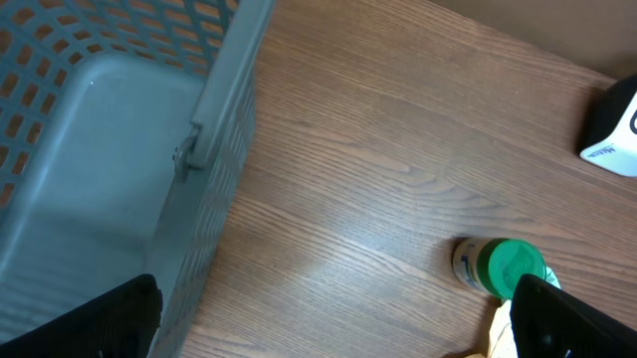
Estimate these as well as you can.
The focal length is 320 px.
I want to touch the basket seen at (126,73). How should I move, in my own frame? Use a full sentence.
Measured from the fingertips in the gripper frame, the basket lies 25.5 cm to the left, 1.3 cm up and 37.0 cm forward.

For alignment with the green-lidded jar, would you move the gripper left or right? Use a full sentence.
To grasp the green-lidded jar, the jaws have to slide right.

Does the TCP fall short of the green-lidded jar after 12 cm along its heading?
yep

